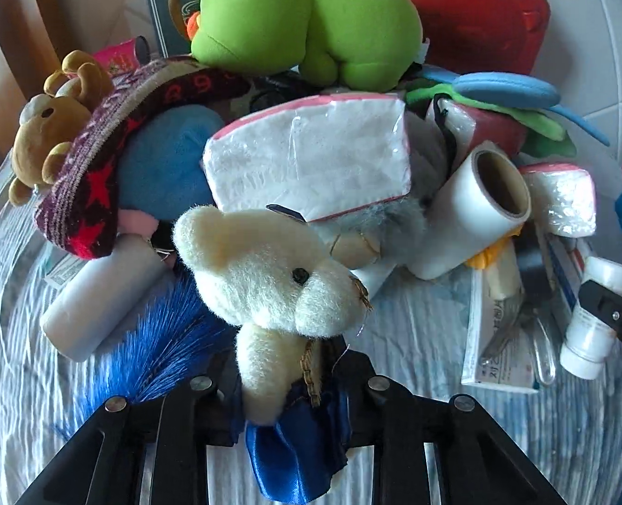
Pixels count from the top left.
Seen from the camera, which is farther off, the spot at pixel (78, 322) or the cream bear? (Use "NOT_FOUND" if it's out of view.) It's the spot at pixel (78, 322).
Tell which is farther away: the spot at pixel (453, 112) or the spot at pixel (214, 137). My answer is the spot at pixel (453, 112).
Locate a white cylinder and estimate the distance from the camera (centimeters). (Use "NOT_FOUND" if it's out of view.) (104, 298), 15.3 centimetres
